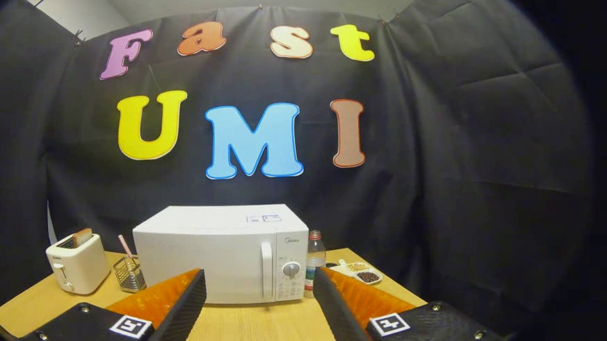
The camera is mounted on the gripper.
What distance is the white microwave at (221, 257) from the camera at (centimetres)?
I'd estimate 42.4 cm.

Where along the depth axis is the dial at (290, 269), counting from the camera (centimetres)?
The depth is 46.2 cm.

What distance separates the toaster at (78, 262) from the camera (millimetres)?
Its depth is about 316 mm.

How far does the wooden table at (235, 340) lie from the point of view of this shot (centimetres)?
Maybe 31.7 cm.

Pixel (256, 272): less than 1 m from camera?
Yes

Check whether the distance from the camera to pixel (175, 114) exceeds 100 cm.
No

